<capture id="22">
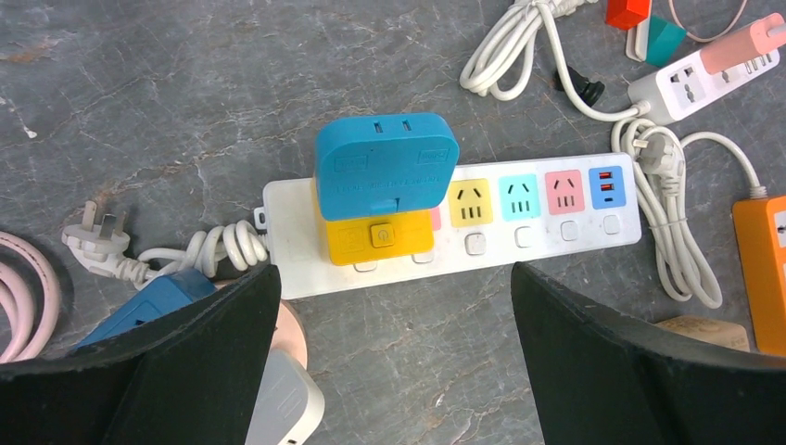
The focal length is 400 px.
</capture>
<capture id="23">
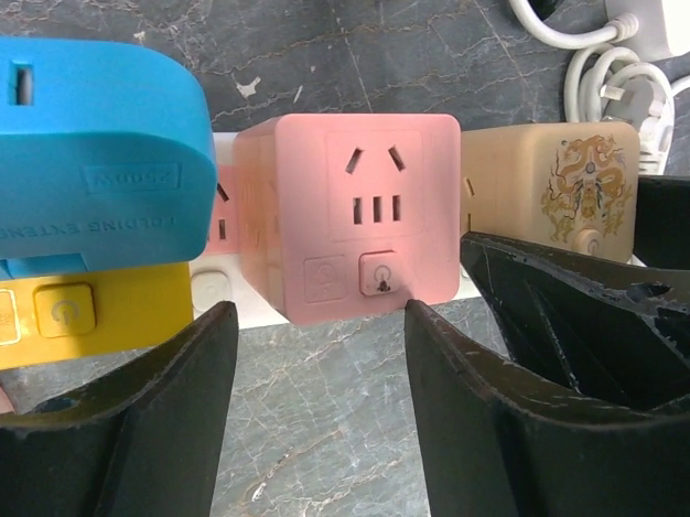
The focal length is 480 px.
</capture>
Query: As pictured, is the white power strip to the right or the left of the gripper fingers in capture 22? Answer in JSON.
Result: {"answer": "right"}
